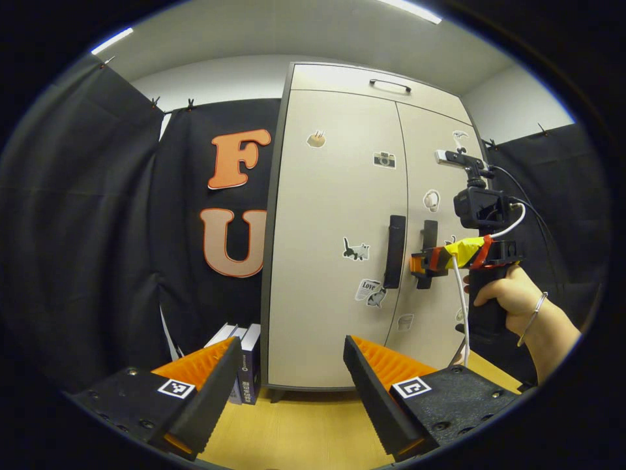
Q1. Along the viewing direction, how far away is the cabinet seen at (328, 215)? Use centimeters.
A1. 38.8

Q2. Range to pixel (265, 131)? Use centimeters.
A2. 82.6

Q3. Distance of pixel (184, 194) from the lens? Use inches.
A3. 32.5

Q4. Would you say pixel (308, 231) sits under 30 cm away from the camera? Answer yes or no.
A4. no

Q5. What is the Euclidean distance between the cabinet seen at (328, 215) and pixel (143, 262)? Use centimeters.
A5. 86.9

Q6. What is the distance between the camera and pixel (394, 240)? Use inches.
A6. 13.9

